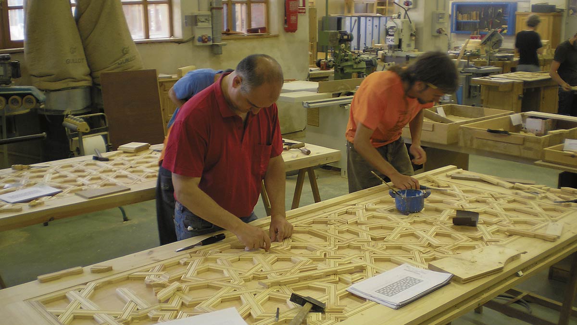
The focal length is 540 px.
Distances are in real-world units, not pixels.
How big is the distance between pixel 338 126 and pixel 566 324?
3632 millimetres

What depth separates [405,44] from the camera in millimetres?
8922

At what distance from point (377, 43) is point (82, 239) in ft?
35.9

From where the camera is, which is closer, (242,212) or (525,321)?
(242,212)

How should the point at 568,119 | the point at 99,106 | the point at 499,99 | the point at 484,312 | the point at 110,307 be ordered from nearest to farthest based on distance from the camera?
the point at 110,307
the point at 484,312
the point at 568,119
the point at 99,106
the point at 499,99

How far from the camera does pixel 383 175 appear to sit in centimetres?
340

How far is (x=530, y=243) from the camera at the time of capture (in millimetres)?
2211

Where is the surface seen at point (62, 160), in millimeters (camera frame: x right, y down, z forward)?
(-1580, -13, 3744)

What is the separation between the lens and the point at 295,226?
2414 mm

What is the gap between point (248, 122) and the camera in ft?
7.59

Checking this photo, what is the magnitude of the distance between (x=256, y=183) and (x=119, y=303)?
925 mm

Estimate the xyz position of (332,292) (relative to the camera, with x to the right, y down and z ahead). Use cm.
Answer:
(15, 43, 179)

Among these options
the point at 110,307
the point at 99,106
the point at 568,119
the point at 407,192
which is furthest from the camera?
the point at 99,106

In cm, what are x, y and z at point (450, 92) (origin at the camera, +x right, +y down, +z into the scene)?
(84, -36, 279)

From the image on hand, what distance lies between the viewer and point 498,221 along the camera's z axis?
2463mm

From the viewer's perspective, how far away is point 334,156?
3965mm

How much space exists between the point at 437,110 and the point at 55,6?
4056 mm

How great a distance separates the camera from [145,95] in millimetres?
5922

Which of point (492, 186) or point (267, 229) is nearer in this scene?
point (267, 229)

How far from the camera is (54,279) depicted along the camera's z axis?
6.23ft

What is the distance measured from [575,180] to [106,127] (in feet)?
14.3

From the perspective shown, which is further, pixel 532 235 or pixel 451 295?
pixel 532 235

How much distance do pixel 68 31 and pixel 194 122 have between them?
4.33m
